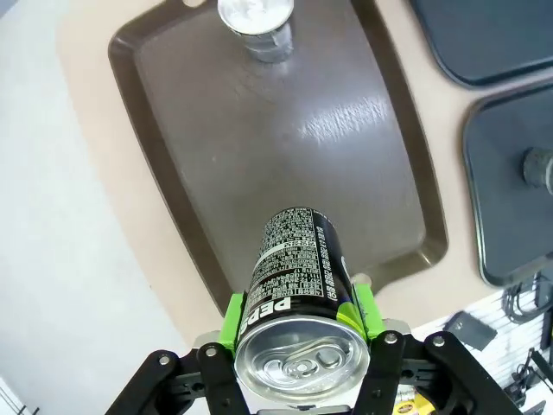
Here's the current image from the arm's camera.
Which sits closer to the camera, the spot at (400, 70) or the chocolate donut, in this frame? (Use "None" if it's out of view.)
None

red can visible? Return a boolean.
false

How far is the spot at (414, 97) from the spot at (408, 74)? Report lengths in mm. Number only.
38

